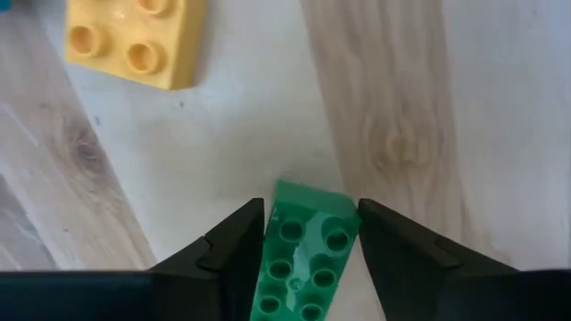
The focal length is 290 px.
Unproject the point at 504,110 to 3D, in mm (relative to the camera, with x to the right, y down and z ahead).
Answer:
(83, -20, 109)

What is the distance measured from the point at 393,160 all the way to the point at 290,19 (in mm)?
65

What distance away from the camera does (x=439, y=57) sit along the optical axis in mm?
103

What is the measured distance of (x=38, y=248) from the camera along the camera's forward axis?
0.125m

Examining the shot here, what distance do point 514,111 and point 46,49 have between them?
17.3cm

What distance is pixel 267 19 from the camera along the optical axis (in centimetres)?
9.9

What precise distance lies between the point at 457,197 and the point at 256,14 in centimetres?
10.6

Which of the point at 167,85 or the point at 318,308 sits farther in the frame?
the point at 318,308

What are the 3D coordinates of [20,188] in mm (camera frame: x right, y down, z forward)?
(-109, 10, 116)

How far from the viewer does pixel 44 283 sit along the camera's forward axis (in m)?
0.034

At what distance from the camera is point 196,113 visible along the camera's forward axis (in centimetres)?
10.8

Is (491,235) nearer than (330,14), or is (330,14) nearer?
(330,14)

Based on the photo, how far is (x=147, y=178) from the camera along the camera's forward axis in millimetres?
116

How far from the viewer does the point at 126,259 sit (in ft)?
0.417

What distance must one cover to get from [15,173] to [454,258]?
0.155m

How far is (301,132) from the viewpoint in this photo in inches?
4.36

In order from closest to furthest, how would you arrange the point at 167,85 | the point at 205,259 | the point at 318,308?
the point at 205,259, the point at 167,85, the point at 318,308

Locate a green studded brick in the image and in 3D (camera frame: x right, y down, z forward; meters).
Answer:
(302,259), at (0.005, 0.034, 0.102)

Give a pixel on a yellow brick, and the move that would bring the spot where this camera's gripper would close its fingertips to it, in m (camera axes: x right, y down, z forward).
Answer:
[134, 40], offset (-0.054, -0.054, -0.028)
